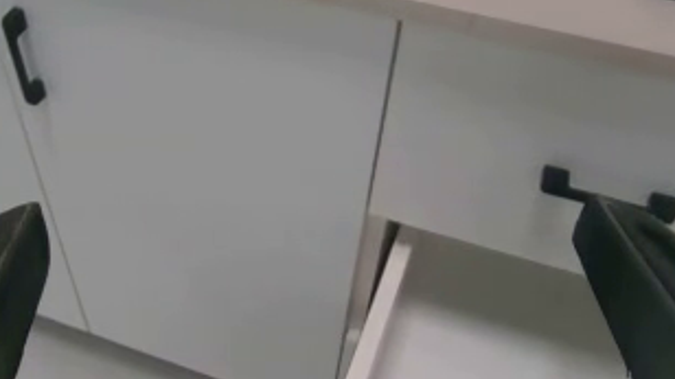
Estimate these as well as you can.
What's the distance to point (161, 259) from the camera position? No need to be exact. Spell it out.
Answer: Eighty-two centimetres.
What distance separates point (237, 55) from the camera? No need to be exact. Spell it out.
Answer: Fifty-eight centimetres.
Which object has the greater depth, point (272, 303) or point (253, 134)?
Answer: Point (272, 303).
What depth would a depth sensor at the camera report for point (207, 255)? No need to be exact. Spell it out.
Answer: Seventy-eight centimetres.
camera to point (389, 18) distance pls
No need to be exact. Spell it out.
Answer: Fifty-two centimetres.
